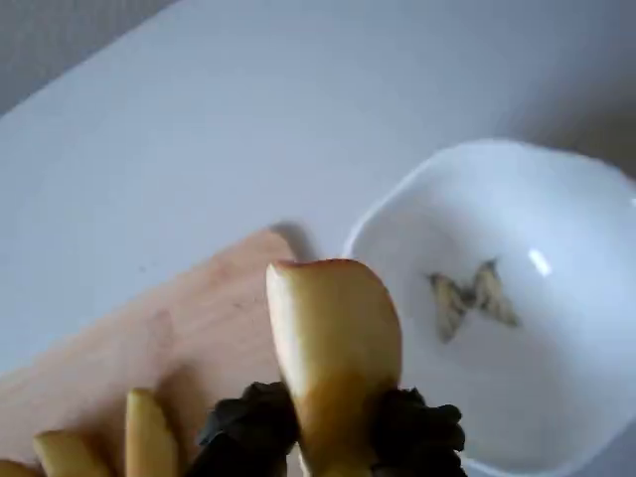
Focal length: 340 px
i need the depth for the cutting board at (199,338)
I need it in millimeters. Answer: roughly 234 millimeters
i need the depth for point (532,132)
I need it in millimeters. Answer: roughly 222 millimeters
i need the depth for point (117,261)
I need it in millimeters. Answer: roughly 259 millimeters
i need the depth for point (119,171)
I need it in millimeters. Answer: roughly 276 millimeters
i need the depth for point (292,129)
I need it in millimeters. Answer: roughly 255 millimeters
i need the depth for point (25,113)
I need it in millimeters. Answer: roughly 302 millimeters
